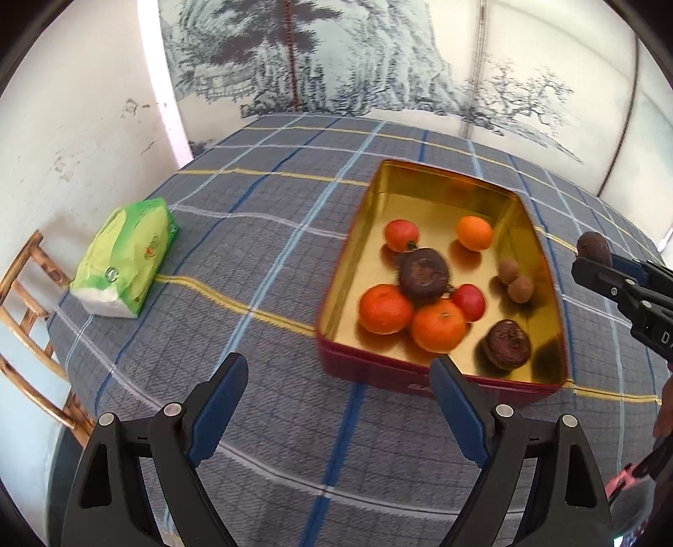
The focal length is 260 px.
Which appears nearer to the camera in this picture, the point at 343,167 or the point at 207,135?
the point at 343,167

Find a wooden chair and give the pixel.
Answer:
[29,303]

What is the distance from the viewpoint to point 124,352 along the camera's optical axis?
0.17 metres

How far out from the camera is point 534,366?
16.1 centimetres

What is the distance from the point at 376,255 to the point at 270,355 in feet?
0.44

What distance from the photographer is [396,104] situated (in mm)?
563

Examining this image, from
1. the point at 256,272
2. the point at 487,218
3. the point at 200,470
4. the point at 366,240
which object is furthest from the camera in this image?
the point at 487,218

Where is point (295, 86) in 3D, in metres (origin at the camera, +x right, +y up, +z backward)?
(-0.122, 0.571, -0.573)

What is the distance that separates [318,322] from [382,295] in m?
0.05

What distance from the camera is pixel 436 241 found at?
257mm

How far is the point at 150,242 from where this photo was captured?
0.21m

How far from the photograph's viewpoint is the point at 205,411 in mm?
67

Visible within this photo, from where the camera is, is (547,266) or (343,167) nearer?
(547,266)

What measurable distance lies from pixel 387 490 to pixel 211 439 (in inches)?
4.81

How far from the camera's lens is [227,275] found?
22.5cm

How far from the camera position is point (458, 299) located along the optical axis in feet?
0.60

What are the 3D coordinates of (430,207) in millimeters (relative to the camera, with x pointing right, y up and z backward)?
(114, 95, -292)

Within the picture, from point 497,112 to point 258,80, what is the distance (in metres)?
0.69

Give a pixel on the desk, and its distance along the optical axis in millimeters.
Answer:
[252,252], 245 millimeters
